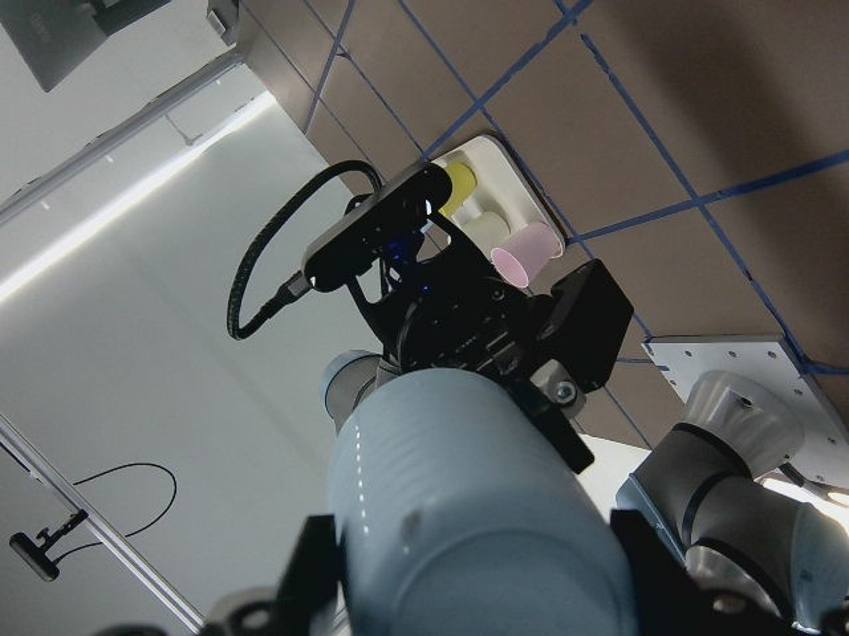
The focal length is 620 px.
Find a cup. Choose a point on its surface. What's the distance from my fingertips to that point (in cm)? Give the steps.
Where the fingertips would meet: at (473, 541), depth ~ 16.0 cm
Cup: at (523, 255), depth ~ 90.5 cm
Ahead = object depth - fingertip depth = 90.5 - 16.0 = 74.5 cm
Right of the fingertips ~ 13.0 cm
Down from the fingertips ~ -15.4 cm
Distance = sqrt(ahead**2 + right**2 + down**2) = sqrt(74.5**2 + 13.0**2 + (-15.4)**2) = 77.2 cm
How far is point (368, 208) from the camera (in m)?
0.319
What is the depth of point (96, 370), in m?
2.141
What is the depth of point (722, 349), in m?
0.800
